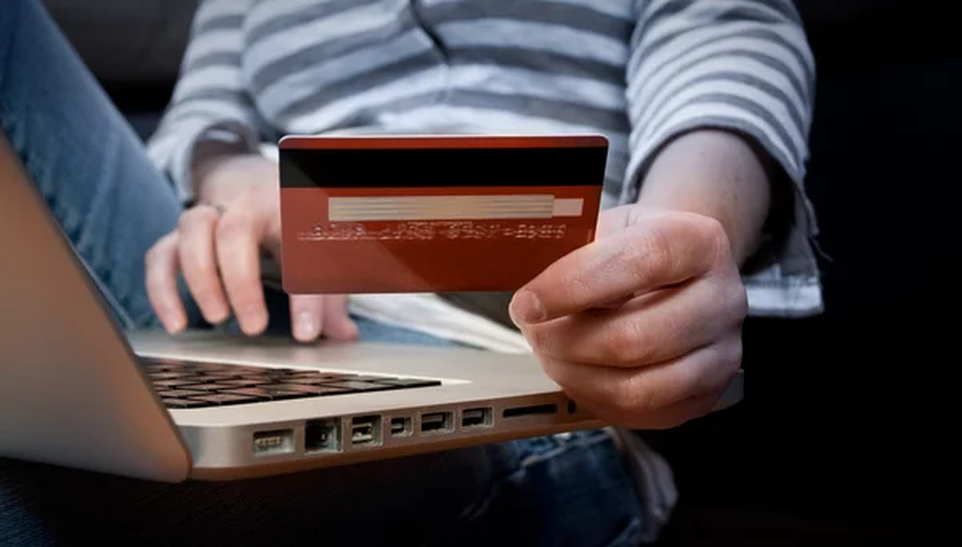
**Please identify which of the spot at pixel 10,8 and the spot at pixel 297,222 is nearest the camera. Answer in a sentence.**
Weighing the spot at pixel 10,8 against the spot at pixel 297,222 for camera distance, the nearer is the spot at pixel 297,222.

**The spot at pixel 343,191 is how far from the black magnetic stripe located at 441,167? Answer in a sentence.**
The spot at pixel 343,191 lies at a distance from the black magnetic stripe located at 441,167 of about 3.0 cm.

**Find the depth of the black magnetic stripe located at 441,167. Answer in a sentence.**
In this image, the depth of the black magnetic stripe located at 441,167 is roughly 43.0 cm.

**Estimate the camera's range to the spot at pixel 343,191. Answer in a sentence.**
In this image, the depth of the spot at pixel 343,191 is roughly 43.8 cm.

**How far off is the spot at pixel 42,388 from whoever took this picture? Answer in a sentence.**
From where the picture was taken, the spot at pixel 42,388 is about 38.3 cm away.

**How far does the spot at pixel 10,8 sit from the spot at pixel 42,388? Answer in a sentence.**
The direct distance between the spot at pixel 42,388 and the spot at pixel 10,8 works out to 30.0 cm.

